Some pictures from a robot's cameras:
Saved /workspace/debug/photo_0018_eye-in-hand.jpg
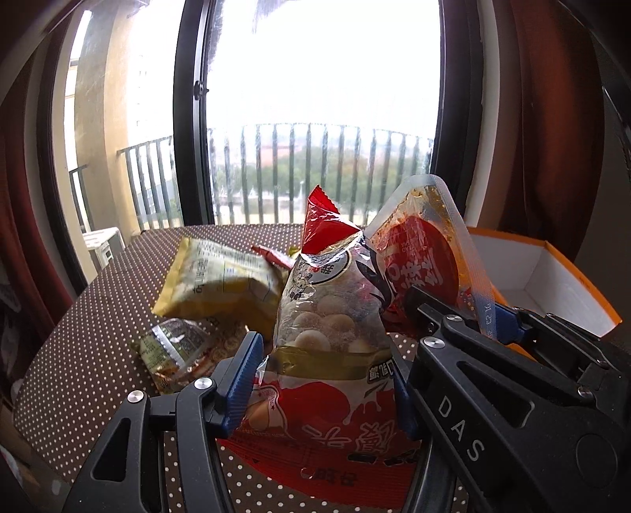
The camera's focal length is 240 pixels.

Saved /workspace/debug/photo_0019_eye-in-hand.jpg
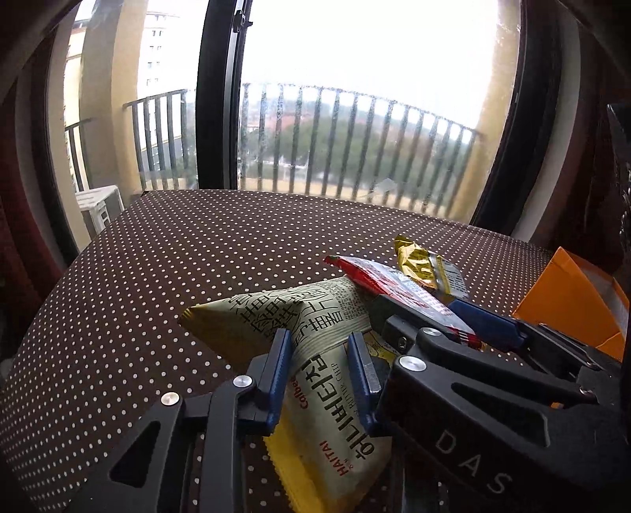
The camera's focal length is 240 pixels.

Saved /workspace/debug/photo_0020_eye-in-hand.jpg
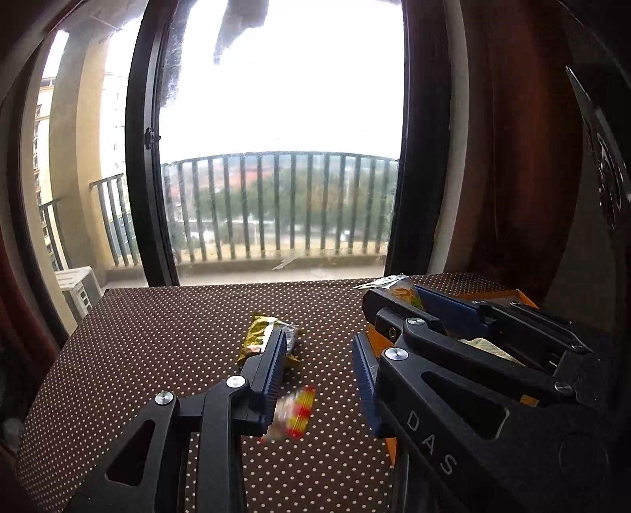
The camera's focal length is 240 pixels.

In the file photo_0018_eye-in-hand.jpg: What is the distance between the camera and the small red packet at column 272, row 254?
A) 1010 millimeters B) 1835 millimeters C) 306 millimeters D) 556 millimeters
C
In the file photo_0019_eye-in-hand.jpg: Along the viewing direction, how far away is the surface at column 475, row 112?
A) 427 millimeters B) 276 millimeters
A
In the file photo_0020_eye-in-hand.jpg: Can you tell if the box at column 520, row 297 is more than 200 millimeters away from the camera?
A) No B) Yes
B
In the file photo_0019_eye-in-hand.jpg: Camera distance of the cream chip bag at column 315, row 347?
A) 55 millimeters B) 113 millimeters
B
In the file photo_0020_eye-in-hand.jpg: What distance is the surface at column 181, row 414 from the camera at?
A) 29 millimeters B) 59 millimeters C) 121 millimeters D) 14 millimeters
B
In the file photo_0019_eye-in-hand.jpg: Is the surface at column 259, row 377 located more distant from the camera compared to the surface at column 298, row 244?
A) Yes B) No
B
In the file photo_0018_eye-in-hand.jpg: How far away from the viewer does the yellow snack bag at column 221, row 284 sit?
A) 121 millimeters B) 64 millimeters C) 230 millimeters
C
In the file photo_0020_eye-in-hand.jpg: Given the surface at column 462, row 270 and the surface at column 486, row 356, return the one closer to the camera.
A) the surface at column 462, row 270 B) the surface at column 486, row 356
B
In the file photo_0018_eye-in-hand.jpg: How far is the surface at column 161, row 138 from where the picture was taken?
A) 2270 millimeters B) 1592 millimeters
B
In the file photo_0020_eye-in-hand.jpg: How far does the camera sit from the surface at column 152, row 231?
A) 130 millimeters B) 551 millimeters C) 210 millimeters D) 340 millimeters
B
